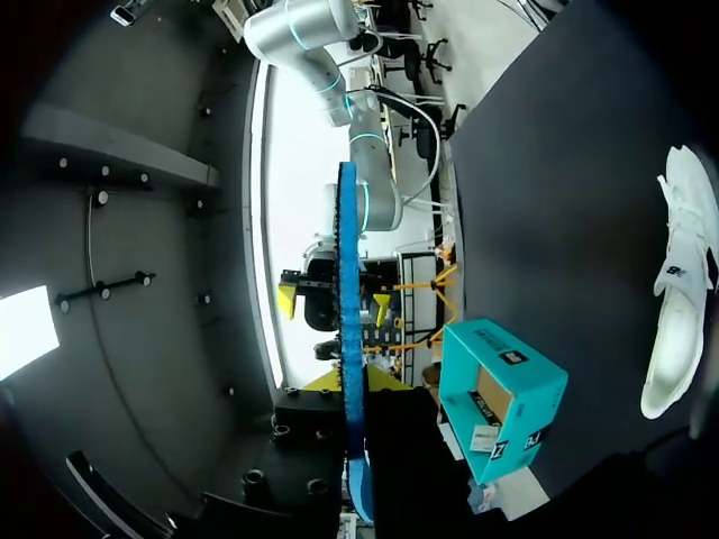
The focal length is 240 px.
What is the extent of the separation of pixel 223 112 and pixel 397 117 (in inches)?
101.61

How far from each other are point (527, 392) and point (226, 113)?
13.607ft

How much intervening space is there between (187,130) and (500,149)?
3497 mm

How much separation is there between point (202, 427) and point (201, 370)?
81.5 cm

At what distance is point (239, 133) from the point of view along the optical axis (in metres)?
2.668

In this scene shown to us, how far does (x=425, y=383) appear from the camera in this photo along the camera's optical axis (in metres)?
3.121

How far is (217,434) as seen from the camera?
2.406 meters

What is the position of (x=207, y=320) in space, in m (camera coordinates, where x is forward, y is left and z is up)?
(2.787, 2.080, -0.626)

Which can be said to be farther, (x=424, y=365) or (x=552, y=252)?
(x=424, y=365)

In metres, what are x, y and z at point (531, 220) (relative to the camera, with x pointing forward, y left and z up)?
(0.424, -0.400, 0.126)

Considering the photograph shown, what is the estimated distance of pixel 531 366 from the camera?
14.17 inches

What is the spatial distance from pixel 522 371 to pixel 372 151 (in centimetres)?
57.3

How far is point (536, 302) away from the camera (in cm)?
43.0

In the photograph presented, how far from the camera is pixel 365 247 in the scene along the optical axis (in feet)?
10.556

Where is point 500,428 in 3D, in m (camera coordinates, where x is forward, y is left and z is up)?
(0.491, -0.419, -0.446)

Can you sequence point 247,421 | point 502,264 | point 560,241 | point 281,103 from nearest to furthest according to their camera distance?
1. point 560,241
2. point 502,264
3. point 281,103
4. point 247,421

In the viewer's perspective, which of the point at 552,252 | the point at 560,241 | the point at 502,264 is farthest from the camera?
the point at 502,264

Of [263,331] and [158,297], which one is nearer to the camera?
[158,297]

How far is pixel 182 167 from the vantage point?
183.4 centimetres

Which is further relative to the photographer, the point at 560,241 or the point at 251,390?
the point at 251,390

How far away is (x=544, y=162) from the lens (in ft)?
1.103

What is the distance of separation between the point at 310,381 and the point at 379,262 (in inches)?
89.79

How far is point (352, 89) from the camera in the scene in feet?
9.442
